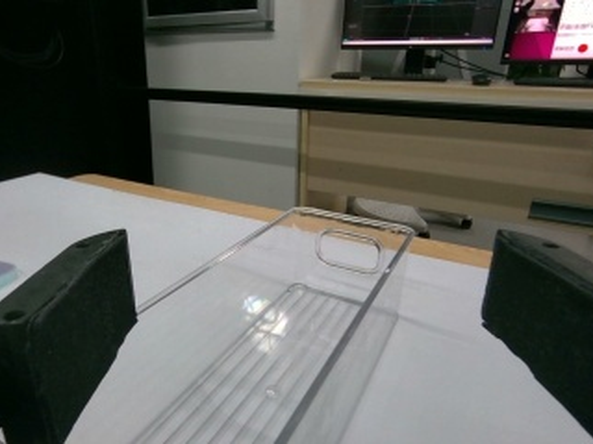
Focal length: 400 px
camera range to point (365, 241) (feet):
1
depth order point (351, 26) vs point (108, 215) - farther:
point (351, 26)
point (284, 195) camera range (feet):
5
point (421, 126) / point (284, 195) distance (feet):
2
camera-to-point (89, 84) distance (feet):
5
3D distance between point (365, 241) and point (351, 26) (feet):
5
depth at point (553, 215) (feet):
4
